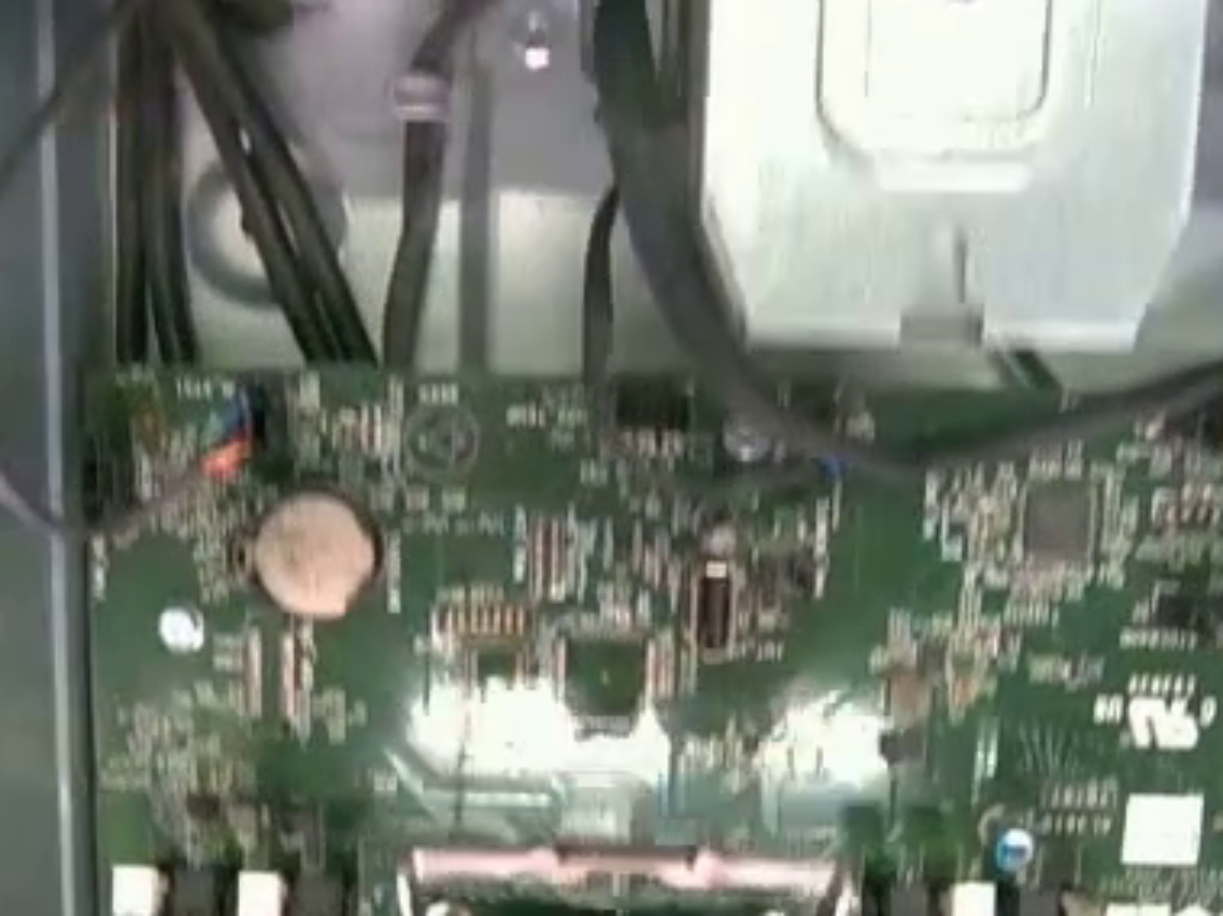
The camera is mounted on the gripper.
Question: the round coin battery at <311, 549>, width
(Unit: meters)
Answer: 0.020

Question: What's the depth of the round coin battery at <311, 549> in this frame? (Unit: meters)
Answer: 0.213

